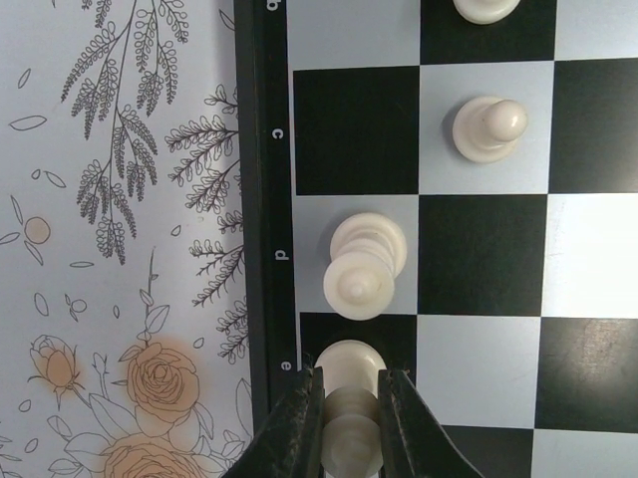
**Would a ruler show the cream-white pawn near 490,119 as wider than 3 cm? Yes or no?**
No

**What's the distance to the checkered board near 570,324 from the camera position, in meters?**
It's roughly 0.111 m from the lens.

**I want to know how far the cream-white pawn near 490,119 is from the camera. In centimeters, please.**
Roughly 8.7 cm from the viewpoint.

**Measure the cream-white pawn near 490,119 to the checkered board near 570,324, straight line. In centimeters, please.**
Roughly 5.9 cm in a straight line.

